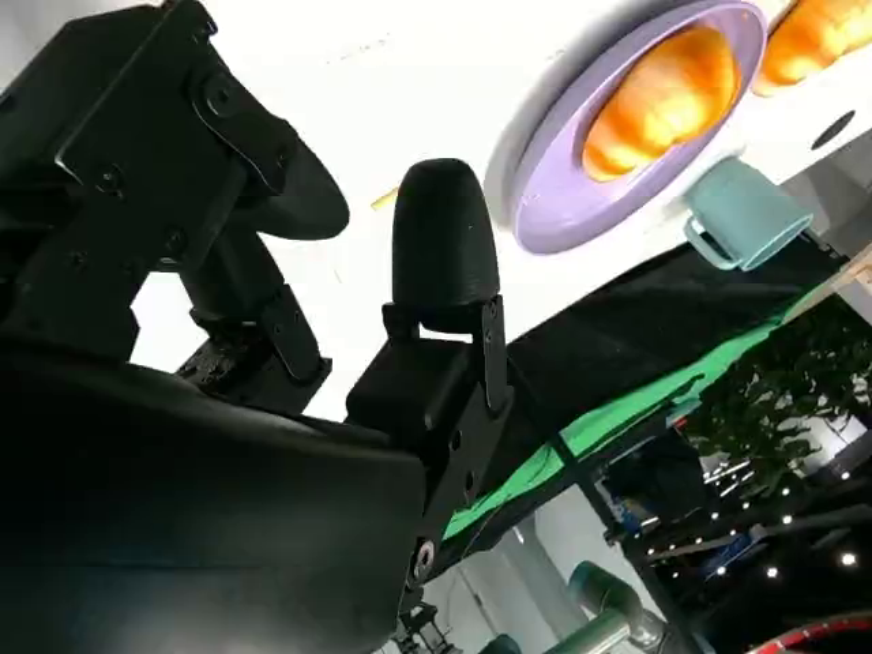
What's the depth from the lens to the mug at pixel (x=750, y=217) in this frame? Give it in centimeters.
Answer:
50.3
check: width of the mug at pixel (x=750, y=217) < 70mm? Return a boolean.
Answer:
false
